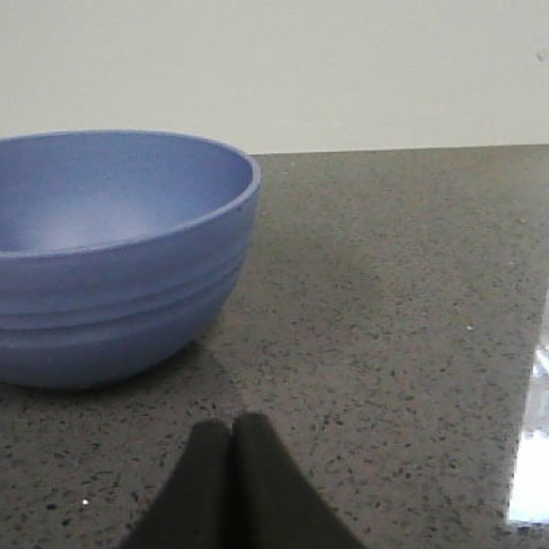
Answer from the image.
Is the light-blue bowl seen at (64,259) positioned to the left or right of the gripper in this frame?
Left.
Estimate the camera's range to the light-blue bowl.
0.205 m.
